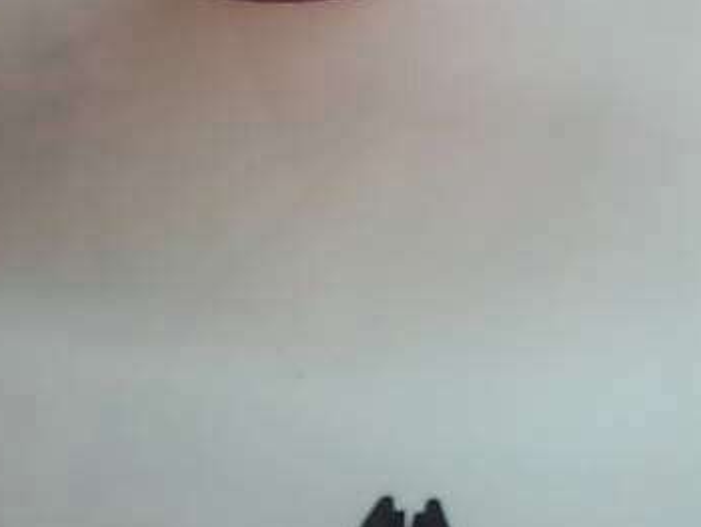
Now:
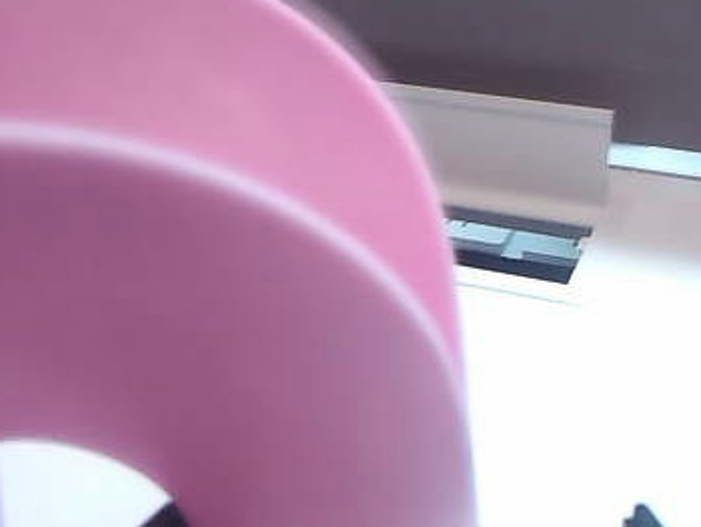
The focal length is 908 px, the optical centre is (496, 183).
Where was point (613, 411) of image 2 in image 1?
out of view
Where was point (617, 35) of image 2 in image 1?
out of view
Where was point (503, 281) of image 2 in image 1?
out of view
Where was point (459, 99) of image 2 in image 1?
out of view
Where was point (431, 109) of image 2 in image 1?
out of view
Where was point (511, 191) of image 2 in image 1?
out of view
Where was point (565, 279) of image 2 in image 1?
out of view
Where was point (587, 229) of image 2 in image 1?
out of view
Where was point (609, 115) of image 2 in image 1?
out of view
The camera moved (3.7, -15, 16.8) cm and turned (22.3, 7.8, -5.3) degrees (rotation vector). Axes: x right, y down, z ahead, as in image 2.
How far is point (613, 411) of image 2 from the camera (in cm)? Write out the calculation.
Same point in image 1: out of view, so can't triangulate
Estimated depth: about 36.1 cm
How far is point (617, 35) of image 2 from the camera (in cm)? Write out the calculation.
Same point in image 1: out of view, so can't triangulate
Estimated depth: about 51.2 cm
